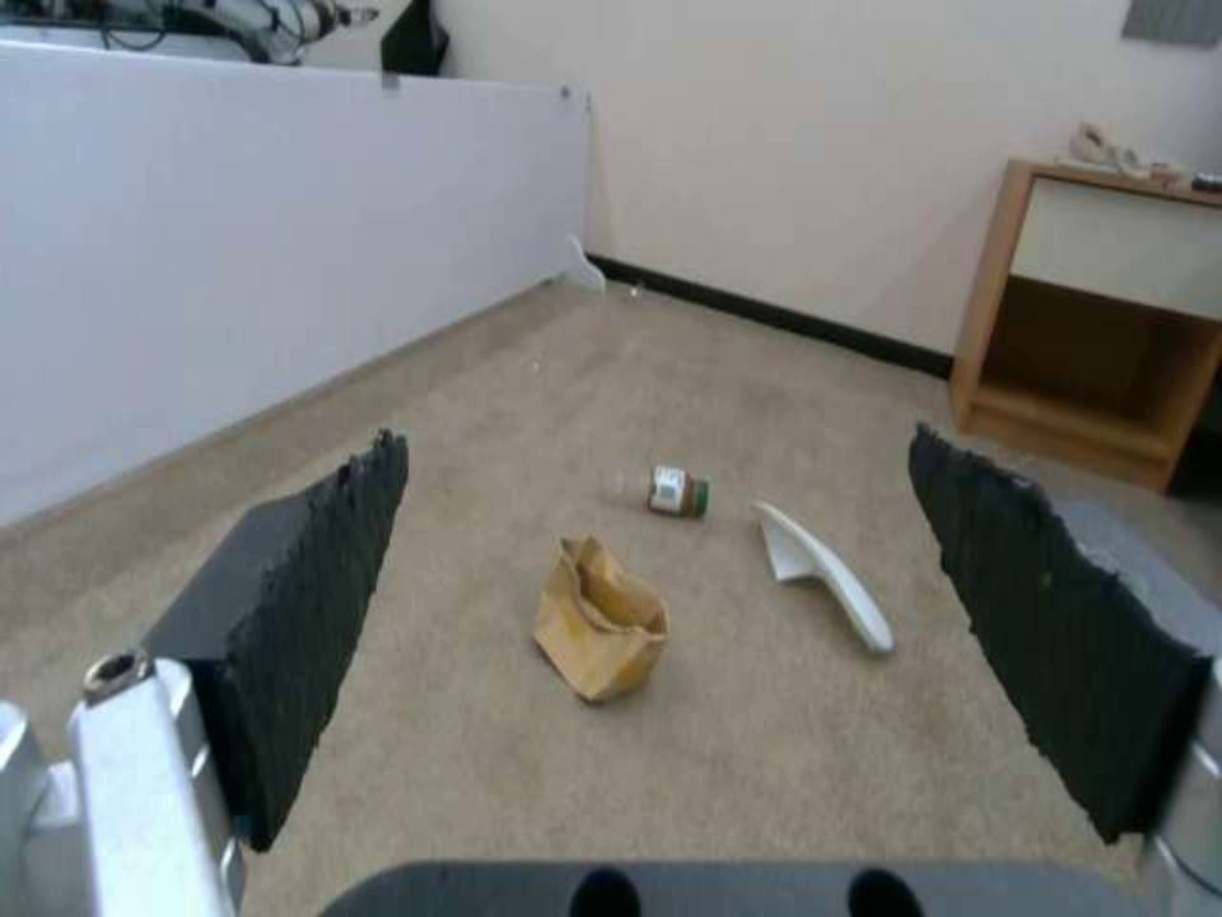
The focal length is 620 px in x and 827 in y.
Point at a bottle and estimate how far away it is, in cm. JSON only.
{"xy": [676, 494], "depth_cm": 95.8}
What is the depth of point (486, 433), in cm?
111.1
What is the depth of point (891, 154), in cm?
158.4
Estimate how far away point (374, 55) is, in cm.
211.1
